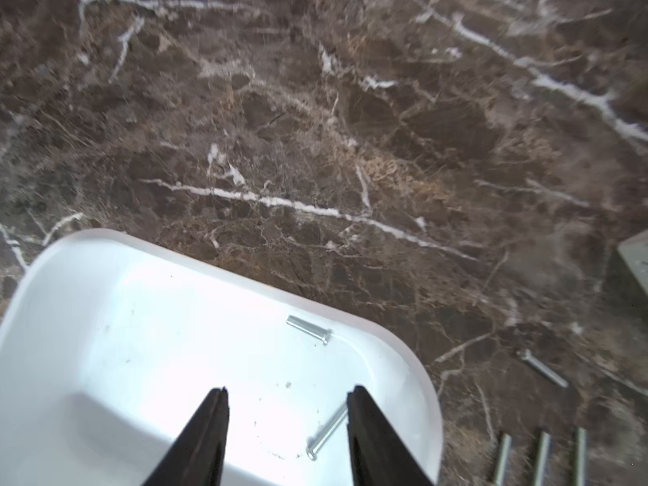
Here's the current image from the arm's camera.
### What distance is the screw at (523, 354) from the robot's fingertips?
0.197 m away.

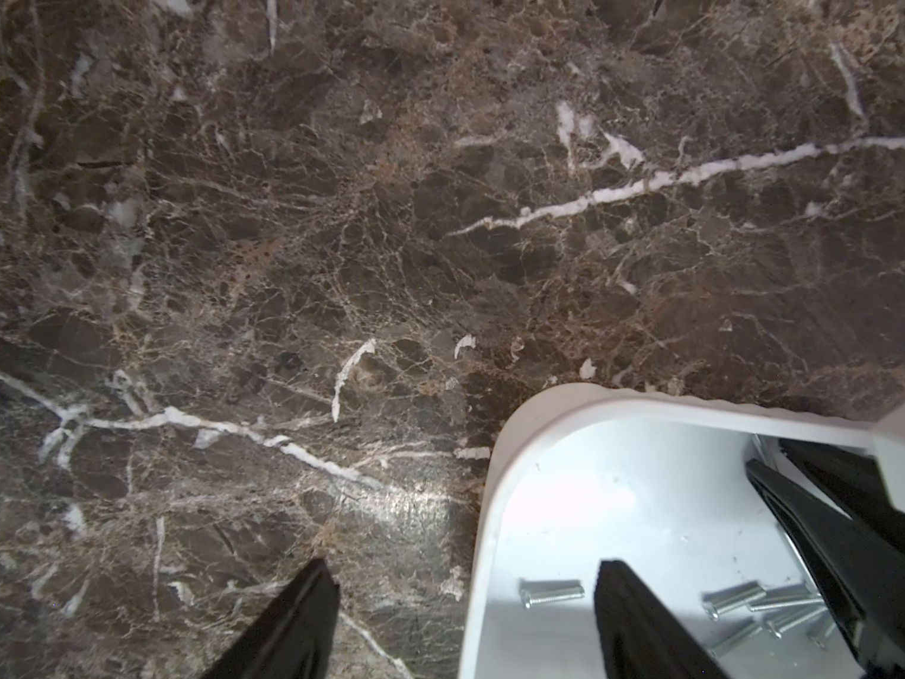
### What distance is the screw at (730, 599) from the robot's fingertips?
0.201 m away.

